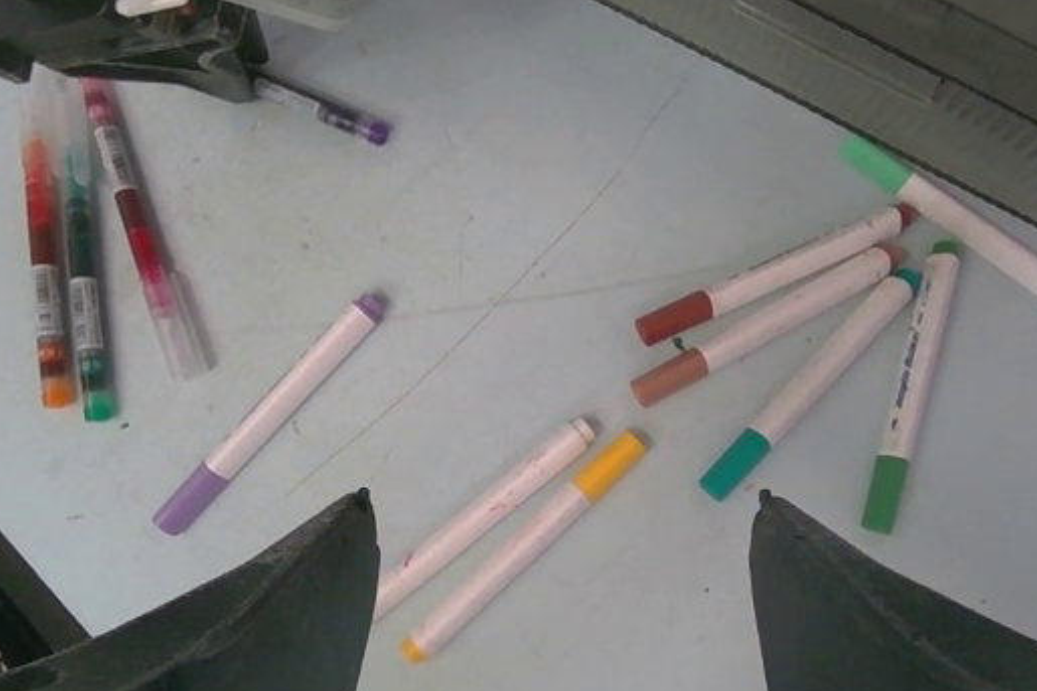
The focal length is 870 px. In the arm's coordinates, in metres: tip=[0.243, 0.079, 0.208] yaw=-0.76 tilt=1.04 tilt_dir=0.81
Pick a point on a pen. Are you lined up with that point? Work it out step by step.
Pen: pixel (182, 347)
Where the gripper would land if lowered straight down: (561, 531)
Error right in the picture ≈ -0.153 m
Error up in the picture ≈ 0.072 m
Picture right, in the arm's axes = (cos(yaw), sin(yaw)) = (cos(-0.76), sin(-0.76)) = (0.725, -0.689)
Picture up, in the arm's axes = (-sin(yaw), cos(yaw)) = (0.689, 0.725)
Move = error right × picture right + error up × picture up = -0.153 × (0.725, -0.689) + 0.072 × (0.689, 0.725) = (-0.061, 0.158) m
Goal = tip + move = (0.243, 0.079) + (-0.061, 0.158) = (0.182, 0.237) m
Length of the move = √((-0.061)² + 0.158²) = 0.169 m
Lined up (within 0.02 m)? 0.169 ≥ 0.02, so no
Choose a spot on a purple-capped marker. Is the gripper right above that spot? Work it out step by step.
Purple-capped marker: pixel (329, 351)
Where the gripper would land if lowered straight down: (561, 531)
Error right in the picture ≈ -0.093 m
Error up in the picture ≈ 0.070 m
Picture right, in the arm's axes = (cos(yaw), sin(yaw)) = (cos(-0.76), sin(-0.76)) = (0.725, -0.689)
Picture up, in the arm's axes = (-sin(yaw), cos(yaw)) = (0.689, 0.725)
Move = error right × picture right + error up × picture up = -0.093 × (0.725, -0.689) + 0.070 × (0.689, 0.725) = (-0.019, 0.115) m
Goal = tip + move = (0.243, 0.079) + (-0.019, 0.115) = (0.224, 0.194) m
Length of the move = √((-0.019)² + 0.115²) = 0.117 m
Lined up (within 0.02 m)? 0.117 ≥ 0.02, so no
